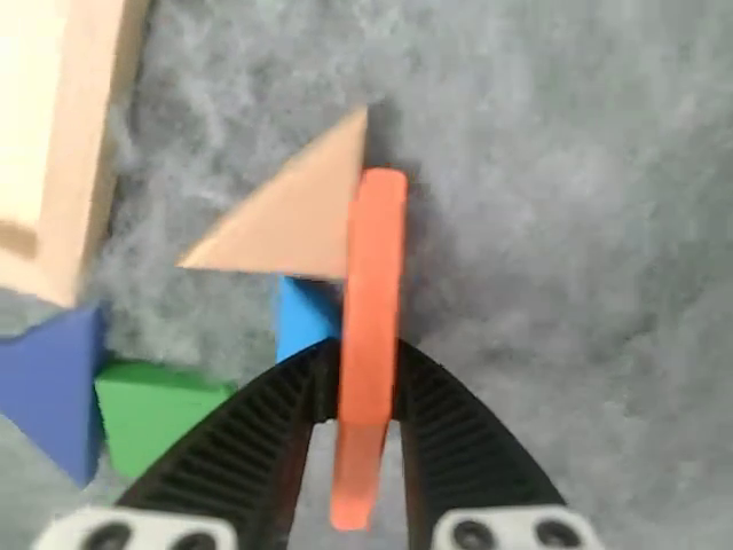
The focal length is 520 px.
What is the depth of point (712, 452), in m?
0.132
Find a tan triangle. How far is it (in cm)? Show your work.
Pixel: (286, 218)
Opposite edges: (268, 181), (345, 271)
Size in pixels = sqrt((345 - 268)^2 + (271 - 181)^2) = 118 px
Physical size: about 2.4 cm
Depth = focal length * physical size / size in pixels = 520 * 2.4 / 118 = 10.6 cm
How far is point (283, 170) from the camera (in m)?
0.103
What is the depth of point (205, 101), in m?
0.100
